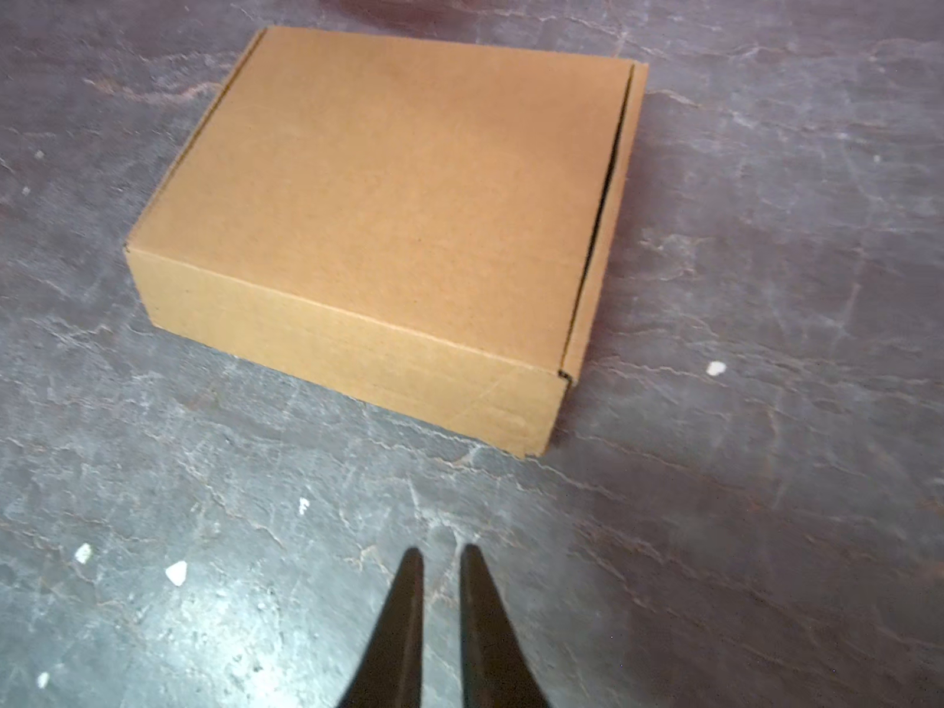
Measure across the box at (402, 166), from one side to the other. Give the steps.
True size ≈ 16.9 cm
Edges: (325, 386), (447, 43)
Apparent size = √((447 - 325)² + (386 - 43)²) = 364 px
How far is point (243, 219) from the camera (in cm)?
17.7
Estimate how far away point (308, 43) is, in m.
0.216
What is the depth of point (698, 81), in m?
0.217
